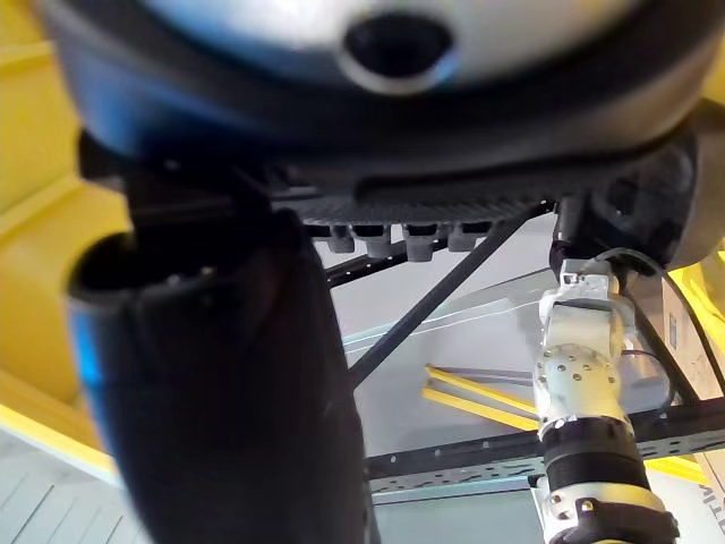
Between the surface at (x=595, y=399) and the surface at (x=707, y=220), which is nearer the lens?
The surface at (x=707, y=220).

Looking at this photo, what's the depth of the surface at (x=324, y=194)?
62 millimeters.

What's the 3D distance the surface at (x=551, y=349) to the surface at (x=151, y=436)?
338 millimeters.

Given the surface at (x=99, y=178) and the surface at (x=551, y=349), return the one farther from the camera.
The surface at (x=551, y=349).

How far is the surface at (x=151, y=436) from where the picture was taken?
51 millimeters.

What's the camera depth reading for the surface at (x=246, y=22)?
44 millimeters.

